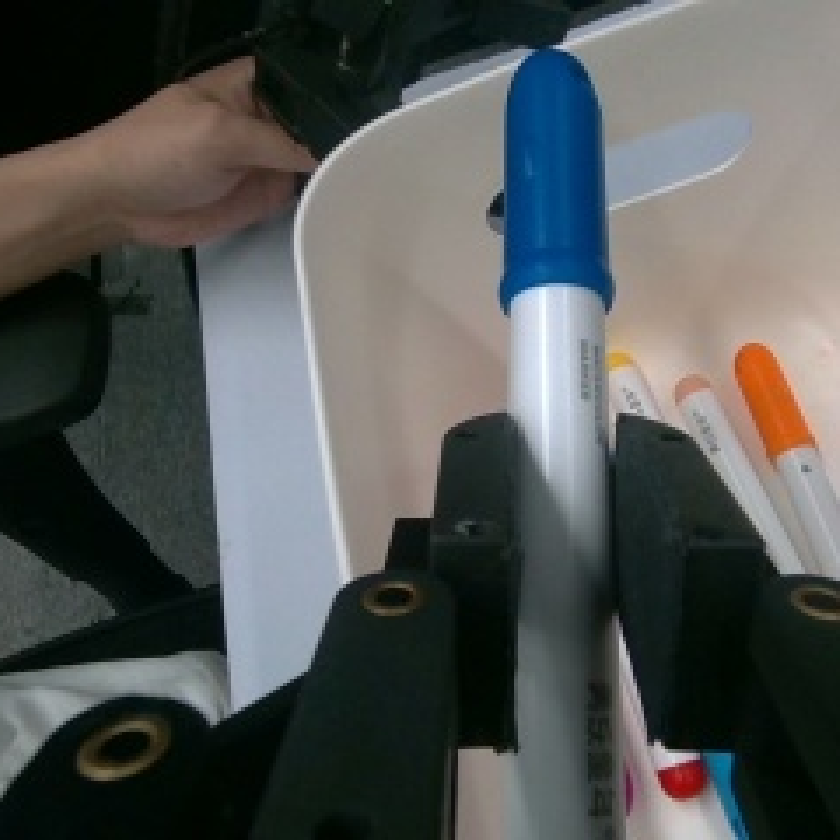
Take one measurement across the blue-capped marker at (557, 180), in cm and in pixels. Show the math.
Real size ≈ 1.5 cm
Edge pixels: (509, 180), (603, 180)
Size in pixels = 603 - 509 = 94 px
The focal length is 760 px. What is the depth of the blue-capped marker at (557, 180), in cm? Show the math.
Depth = focal length * real size / size in pixels = 760 * 1.5 / 94 = 12.1 cm
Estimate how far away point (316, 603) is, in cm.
29.1
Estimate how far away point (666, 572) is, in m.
0.08
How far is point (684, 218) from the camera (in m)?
0.25
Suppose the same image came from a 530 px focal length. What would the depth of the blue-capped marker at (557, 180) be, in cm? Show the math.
Depth = focal length * real size / size in pixels = 530 * 1.5 / 94 = 8.5 cm
